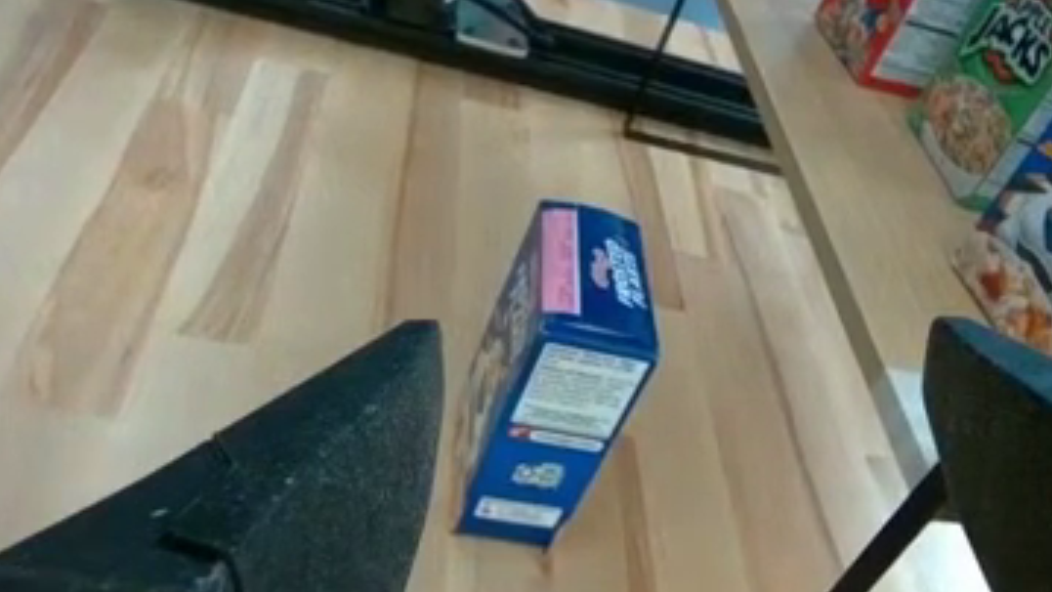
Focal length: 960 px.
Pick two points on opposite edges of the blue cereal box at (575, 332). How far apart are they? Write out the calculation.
Actual size ≈ 13.6 cm
Edges: (498, 536), (619, 218)
Size in the image = √((619 − 498)² + (536 − 218)²) = 340 px
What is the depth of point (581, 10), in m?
0.796
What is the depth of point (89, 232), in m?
0.432
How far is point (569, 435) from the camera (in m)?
0.344
